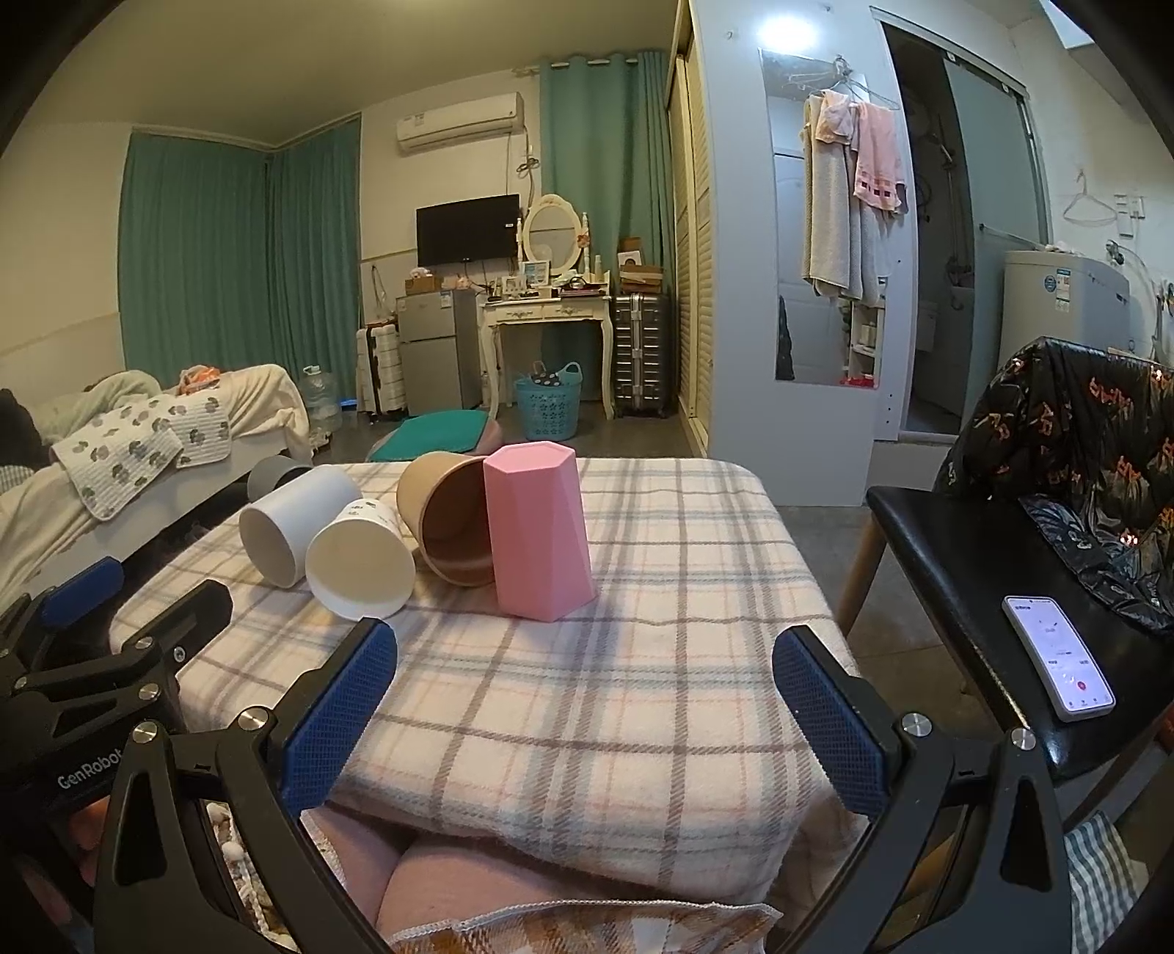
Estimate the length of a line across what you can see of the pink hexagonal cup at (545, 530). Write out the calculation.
Actual span ≈ 5.5 cm
Edges: (491, 539), (585, 525)
Span in the image = sqrt((585 - 491)^2 + (539 - 525)^2) = 95 px
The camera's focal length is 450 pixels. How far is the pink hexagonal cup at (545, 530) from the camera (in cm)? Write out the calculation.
Depth = focal length * actual span / span in the image = 450 * 5.5 / 95 = 26.1 cm
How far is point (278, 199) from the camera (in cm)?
249.7
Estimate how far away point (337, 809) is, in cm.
15.9
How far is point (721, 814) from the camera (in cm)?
14.5
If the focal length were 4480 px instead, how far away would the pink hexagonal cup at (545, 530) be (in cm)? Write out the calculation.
Depth = focal length * actual span / span in the image = 4480 * 5.5 / 95 = 259.4 cm
